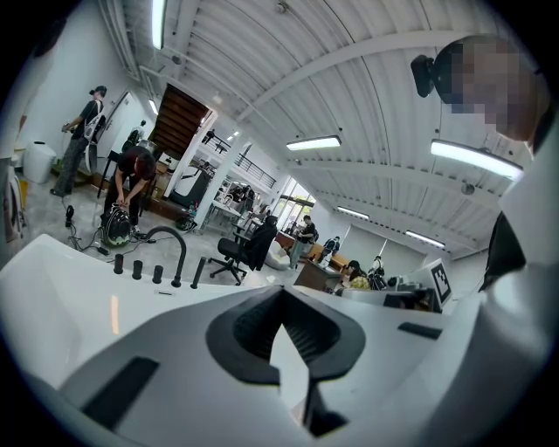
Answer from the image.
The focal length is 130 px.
(1) how far away is the surface at (220, 223) from the camera in this shot
In feet, please. Just the number.
Solution: 9.7
(2) Where along the depth axis is the surface at (210, 282), counting from the camera (feet)? Just the number.
Solution: 4.4
(3) Which of these is closer to the viewer: the surface at (297, 175) or the surface at (295, 250)?
Solution: surface at (295, 250)
(4) Compared with the surface at (383, 197), is the surface at (345, 122) closer to the camera? True or false?
Solution: true
(5) How far does the camera sit from the surface at (260, 230) (feet)? Just the number.
Solution: 6.0
(6) distance the surface at (220, 223) and the surface at (210, 282)
In feet, please. Just the number.
Solution: 6.1
